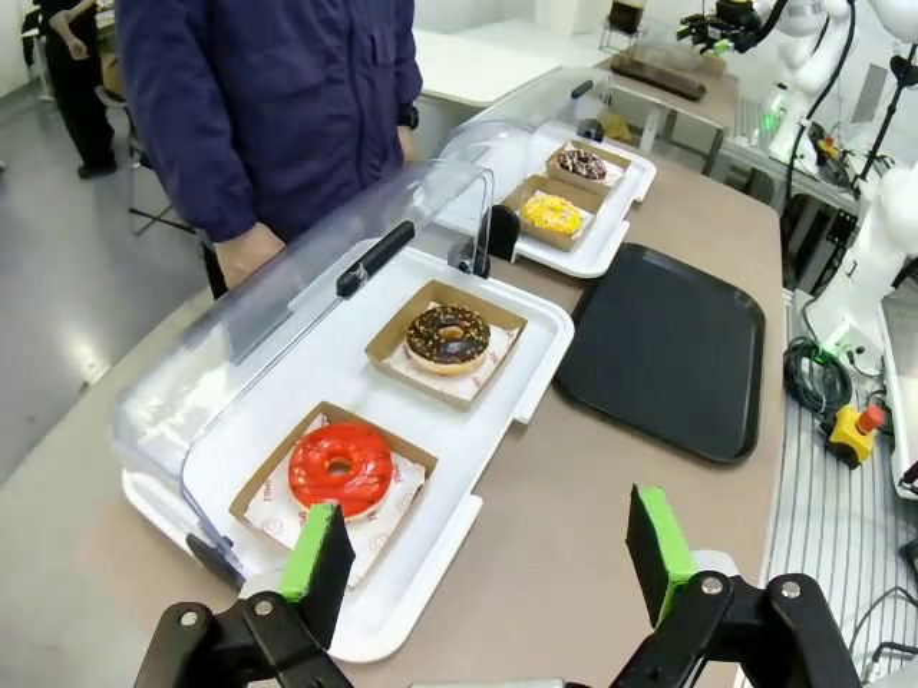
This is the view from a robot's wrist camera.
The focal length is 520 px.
Between the red donut at (339,462) and the dark blue jacket, the lens is nearest to the red donut.
The camera depth at the chocolate donut at (448,337) is 57.0 centimetres.
The true width of the chocolate donut at (448,337) is 9.1 centimetres.
A string stretched from the dark blue jacket at (266,101) to the white plastic tray at (326,366) would measure 34.4 centimetres.
